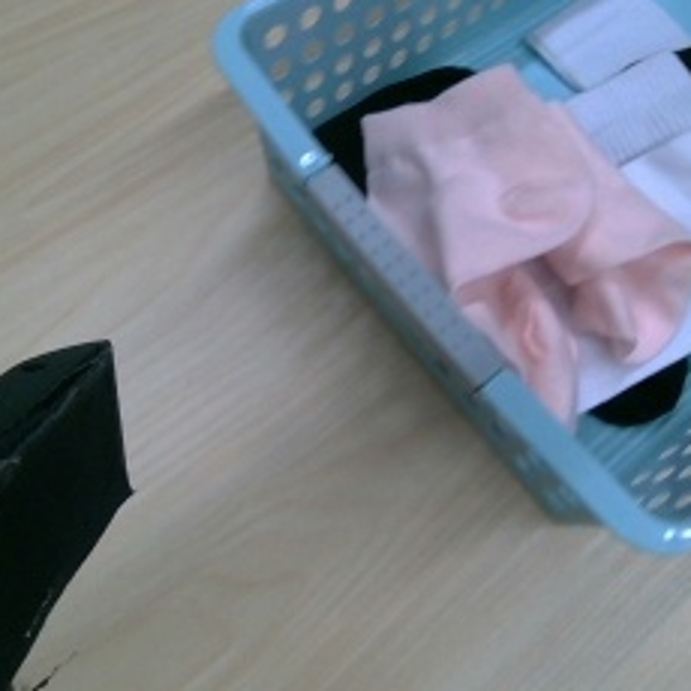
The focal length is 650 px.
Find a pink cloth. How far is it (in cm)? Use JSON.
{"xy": [557, 253], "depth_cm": 23.9}
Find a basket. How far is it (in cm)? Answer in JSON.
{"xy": [350, 28], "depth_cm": 25.1}
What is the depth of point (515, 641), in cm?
23.2
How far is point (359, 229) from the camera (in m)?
0.19
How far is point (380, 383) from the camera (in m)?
0.26
